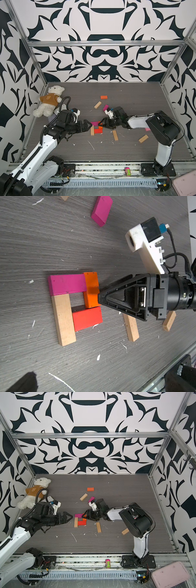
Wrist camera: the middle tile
The lateral shift required before the jaws line up with the orange block @ <91, 289> is 1.1 cm left.
The forward offset of the orange block @ <91, 289> from the gripper's fingertips along the tool axis is 16.6 cm.
